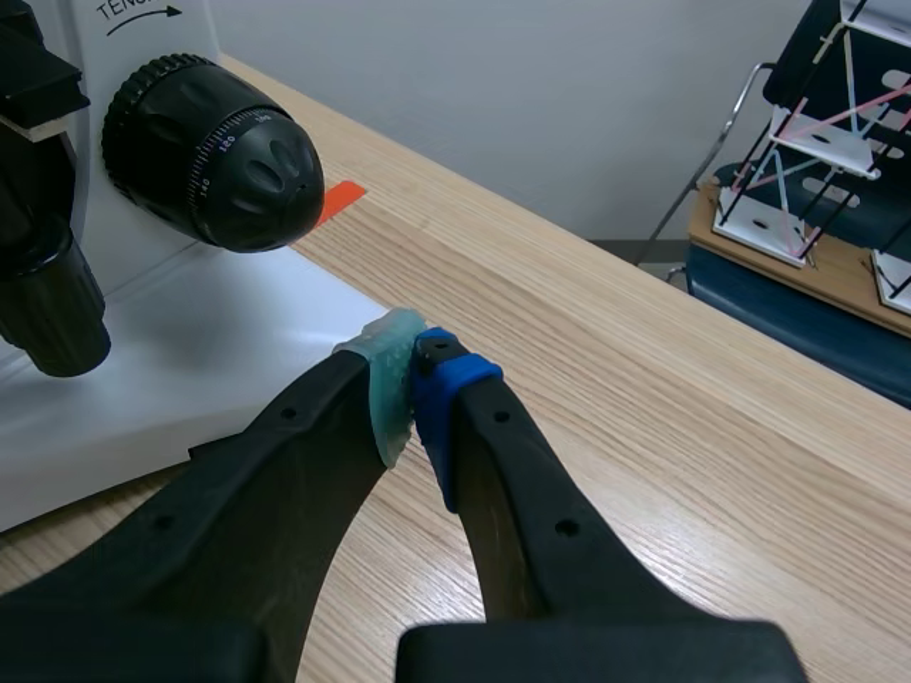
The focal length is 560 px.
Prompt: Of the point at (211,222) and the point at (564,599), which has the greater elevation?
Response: point at (564,599)

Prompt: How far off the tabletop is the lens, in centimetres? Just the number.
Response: 24.2

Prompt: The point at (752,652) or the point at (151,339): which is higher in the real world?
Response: point at (752,652)

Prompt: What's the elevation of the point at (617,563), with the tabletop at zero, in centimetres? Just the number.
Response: 18.1

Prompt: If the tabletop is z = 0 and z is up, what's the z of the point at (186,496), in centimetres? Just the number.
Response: 17.0

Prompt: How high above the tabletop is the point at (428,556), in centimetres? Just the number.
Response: 0.0

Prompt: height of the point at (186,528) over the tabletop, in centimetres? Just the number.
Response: 17.3

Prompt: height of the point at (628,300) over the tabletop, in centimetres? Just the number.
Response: 0.0

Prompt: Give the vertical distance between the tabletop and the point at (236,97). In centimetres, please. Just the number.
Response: 14.9

